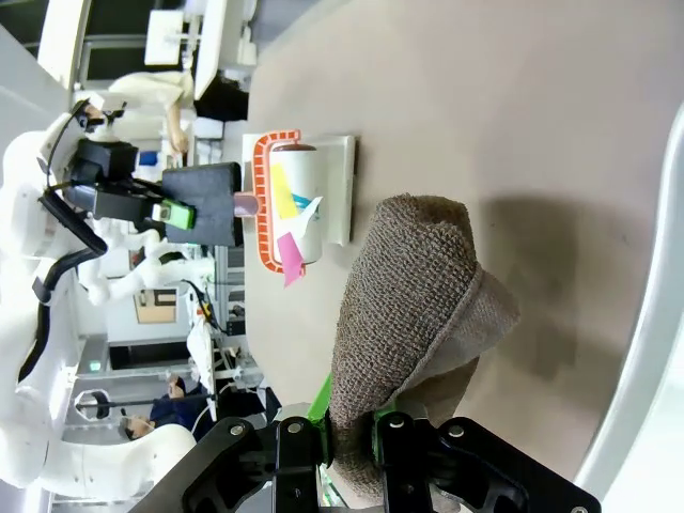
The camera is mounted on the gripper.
Is the surface at (277, 248) at less than 50 cm from the camera? (yes/no)
Answer: yes
Say the depth of the surface at (322, 234). Reply in plain English.
Answer: 37.7 cm, roughly.
Camera distance of the surface at (346, 200)? Reply in plain English.
Answer: Estimated at 36.9 cm.
I need to know which is nearer the camera, the surface at (455, 235) or the surface at (544, 133). Reply in plain English.
Answer: Should be the surface at (455, 235).
Checking: how far is the surface at (227, 203) from my camera right now? Reply in plain English.
Answer: 37.2 cm from the camera.
